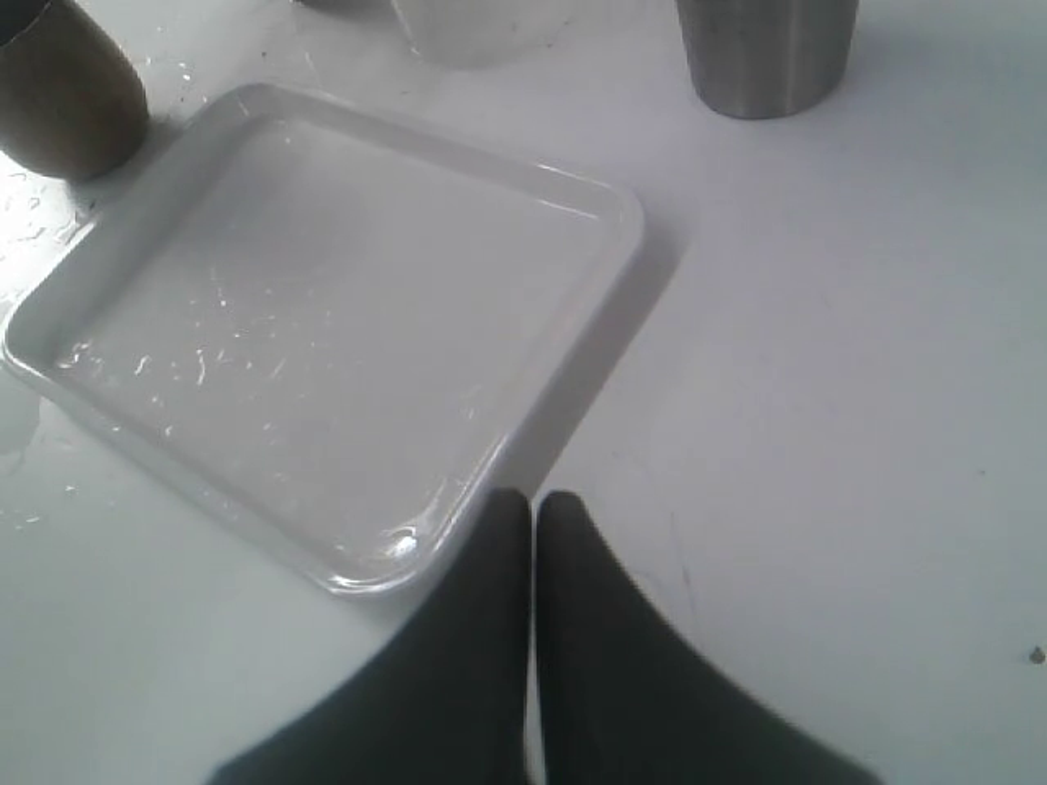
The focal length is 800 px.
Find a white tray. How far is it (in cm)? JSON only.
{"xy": [324, 319], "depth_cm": 32.5}
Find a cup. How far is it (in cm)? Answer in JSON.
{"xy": [764, 58], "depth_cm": 29.7}
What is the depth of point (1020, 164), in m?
0.28
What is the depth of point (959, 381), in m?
0.25
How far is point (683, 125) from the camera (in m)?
0.33
